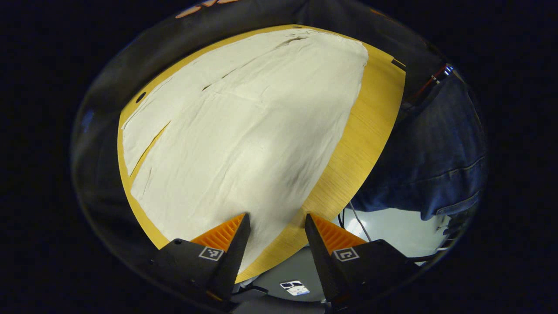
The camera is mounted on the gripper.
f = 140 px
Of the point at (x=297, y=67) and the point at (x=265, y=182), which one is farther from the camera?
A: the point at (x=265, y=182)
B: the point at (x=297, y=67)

B

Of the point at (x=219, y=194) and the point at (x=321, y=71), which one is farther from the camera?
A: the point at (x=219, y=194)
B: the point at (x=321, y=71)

B

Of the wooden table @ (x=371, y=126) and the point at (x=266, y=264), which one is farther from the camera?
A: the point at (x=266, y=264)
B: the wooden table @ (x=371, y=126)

B

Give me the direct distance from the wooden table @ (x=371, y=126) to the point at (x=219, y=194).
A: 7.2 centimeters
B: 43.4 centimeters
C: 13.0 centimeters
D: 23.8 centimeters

D

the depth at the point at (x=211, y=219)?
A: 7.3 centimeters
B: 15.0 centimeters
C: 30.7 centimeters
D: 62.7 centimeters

B

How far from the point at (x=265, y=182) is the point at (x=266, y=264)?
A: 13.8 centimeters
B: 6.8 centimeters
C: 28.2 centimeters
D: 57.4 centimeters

A

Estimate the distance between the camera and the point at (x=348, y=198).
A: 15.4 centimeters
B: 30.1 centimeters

A

